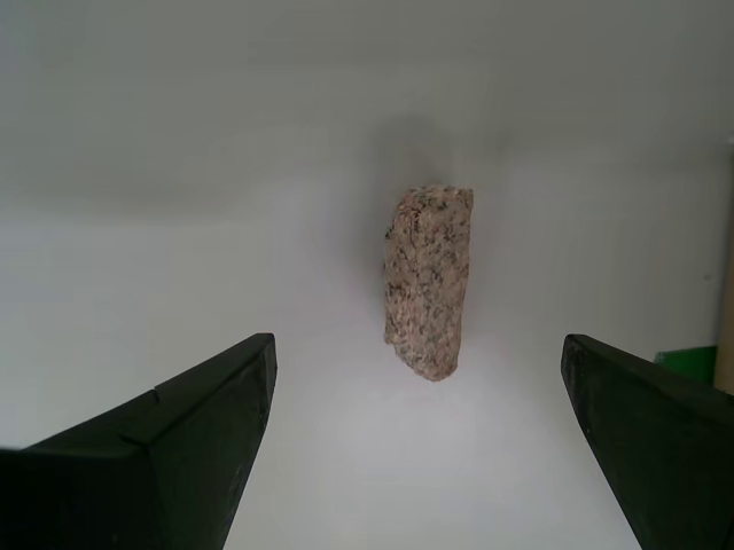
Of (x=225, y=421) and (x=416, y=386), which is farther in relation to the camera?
(x=416, y=386)

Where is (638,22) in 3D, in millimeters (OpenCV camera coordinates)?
(88, -87, 153)

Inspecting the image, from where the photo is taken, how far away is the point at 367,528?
191 millimetres

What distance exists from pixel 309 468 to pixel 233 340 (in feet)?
0.20

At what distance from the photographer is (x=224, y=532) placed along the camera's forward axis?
0.08 m

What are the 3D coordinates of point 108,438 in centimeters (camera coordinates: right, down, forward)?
(-3.6, 2.1, 6.0)

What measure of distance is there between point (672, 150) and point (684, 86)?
2.2 centimetres

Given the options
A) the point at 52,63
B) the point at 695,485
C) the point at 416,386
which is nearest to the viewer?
the point at 695,485

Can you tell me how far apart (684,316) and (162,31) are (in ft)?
0.71

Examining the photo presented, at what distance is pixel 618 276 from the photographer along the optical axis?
17.5 centimetres

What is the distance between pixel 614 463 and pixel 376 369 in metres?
0.10

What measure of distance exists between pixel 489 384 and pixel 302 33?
142mm

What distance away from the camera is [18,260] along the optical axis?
0.15 m

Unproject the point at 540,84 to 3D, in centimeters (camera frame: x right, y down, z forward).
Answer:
(5.6, -6.7, 15.4)

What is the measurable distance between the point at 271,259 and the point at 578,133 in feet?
0.38

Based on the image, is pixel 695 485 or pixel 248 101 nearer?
pixel 695 485

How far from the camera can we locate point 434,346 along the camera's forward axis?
5.59 inches

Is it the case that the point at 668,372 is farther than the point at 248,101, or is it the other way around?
the point at 248,101

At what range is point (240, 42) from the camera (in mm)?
142

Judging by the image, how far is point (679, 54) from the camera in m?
0.16

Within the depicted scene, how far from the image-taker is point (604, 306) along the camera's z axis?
178 mm

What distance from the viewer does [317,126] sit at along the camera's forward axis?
0.15 meters

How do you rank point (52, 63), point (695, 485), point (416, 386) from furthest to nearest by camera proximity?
1. point (416, 386)
2. point (52, 63)
3. point (695, 485)
